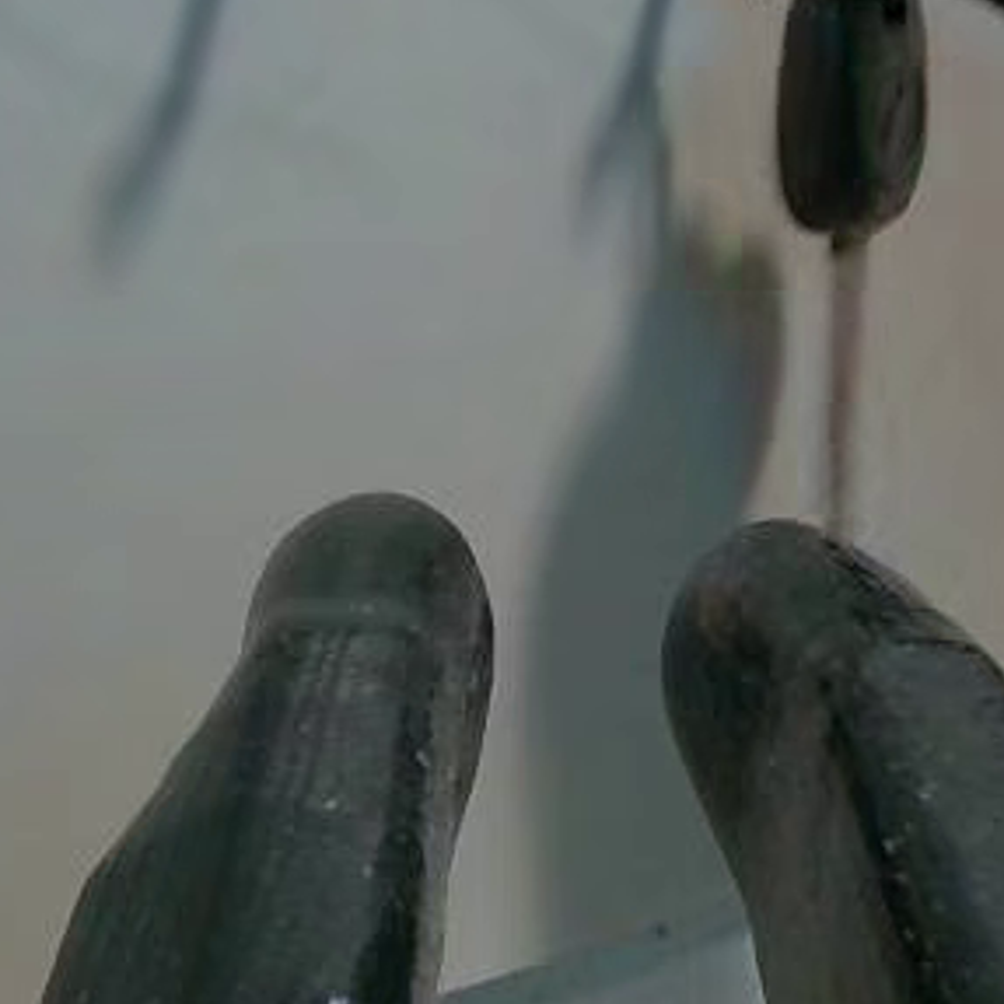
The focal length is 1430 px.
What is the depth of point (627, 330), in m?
0.20
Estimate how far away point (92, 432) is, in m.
0.17
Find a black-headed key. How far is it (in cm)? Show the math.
Pixel: (848, 89)
Edge pixels: (778, 104), (925, 104)
Apparent size = 925 − 778 = 147 px
True size ≈ 1.8 cm
Depth = focal length × true size ÷ apparent size = 1430 × 1.8 ÷ 147 = 17.5 cm
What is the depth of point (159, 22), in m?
0.16
